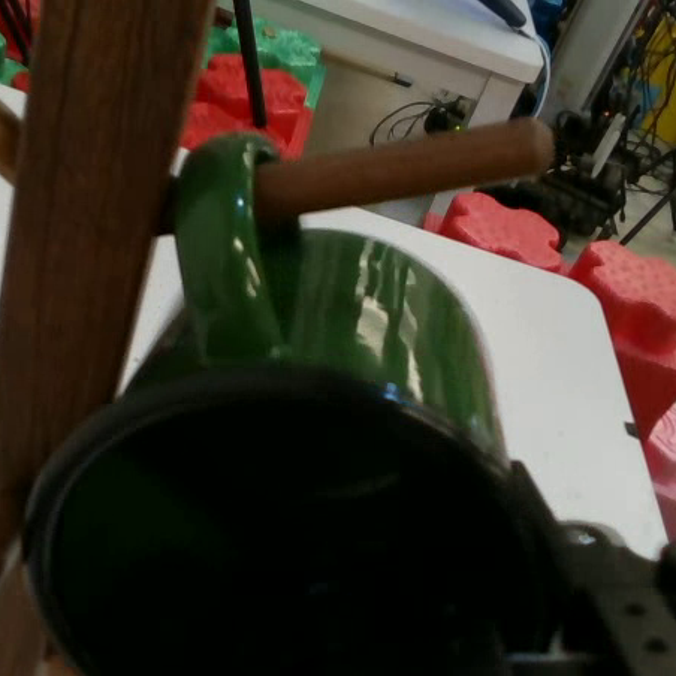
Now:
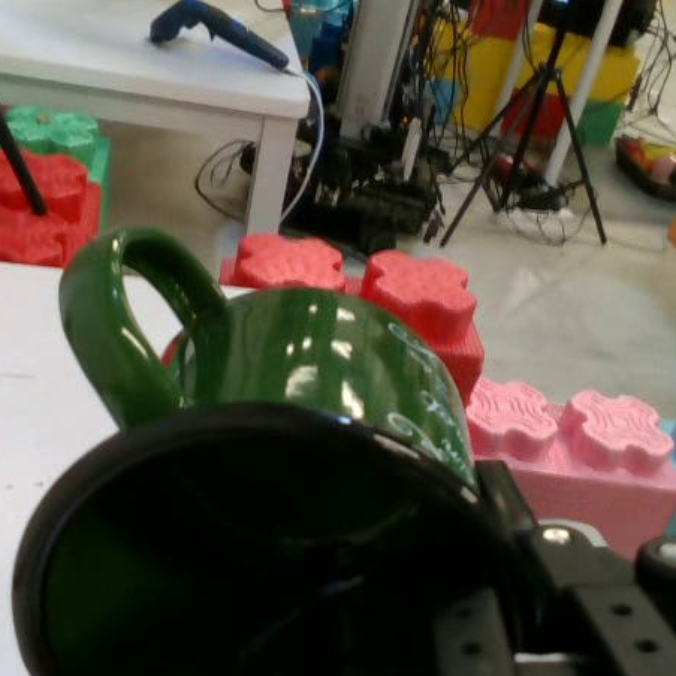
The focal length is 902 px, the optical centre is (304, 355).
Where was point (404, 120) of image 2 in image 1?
[606, 114]
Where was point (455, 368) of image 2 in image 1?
[655, 382]
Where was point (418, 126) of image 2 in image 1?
[620, 123]
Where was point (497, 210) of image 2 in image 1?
out of view
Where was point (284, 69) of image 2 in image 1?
[519, 29]
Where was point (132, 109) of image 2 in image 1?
[357, 41]
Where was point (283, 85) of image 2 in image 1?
[516, 46]
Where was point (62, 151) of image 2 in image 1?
[283, 69]
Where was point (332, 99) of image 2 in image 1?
hidden
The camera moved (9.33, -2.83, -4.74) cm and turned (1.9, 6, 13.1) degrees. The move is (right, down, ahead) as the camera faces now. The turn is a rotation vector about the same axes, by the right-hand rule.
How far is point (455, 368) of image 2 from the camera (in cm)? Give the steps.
In image 1: (655, 382)
Lens distortion: small
Corrected for the turn = (655, 382) rotated by (-1.9, -6, -13.1) degrees = (551, 343)
Parallax in x = 551 − 455 = 96 px
Pixels from centre = 551 − 304 = 247 px
Depth = (focal length × move right − pixels from centre × move ahead) / parallax = (902 × 9.33 − 247 × (-4.74)) / 96 = (8415.66 − (-1170.78)) / 96 = 9586.44 / 96 = 99.9 cm
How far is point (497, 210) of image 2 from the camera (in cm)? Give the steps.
In image 1: out of view, so can't triangulate
Estimated depth ≈ 254.7 cm
